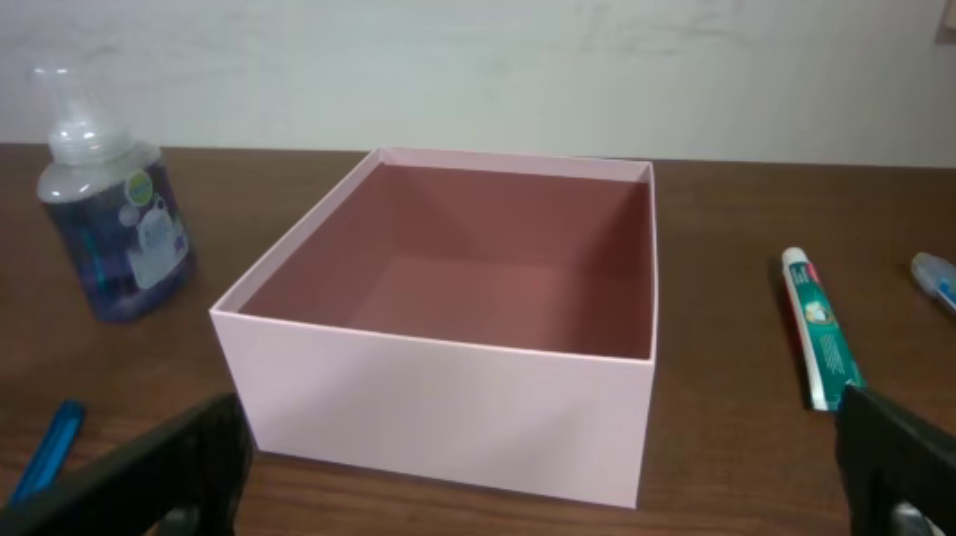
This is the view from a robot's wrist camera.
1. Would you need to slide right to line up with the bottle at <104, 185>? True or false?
false
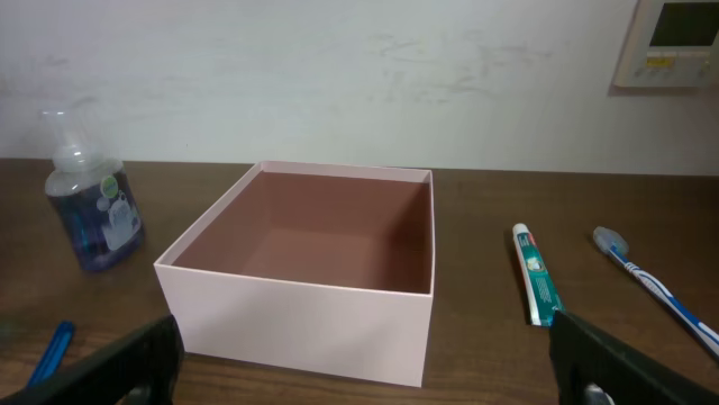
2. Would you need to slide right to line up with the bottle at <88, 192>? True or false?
false
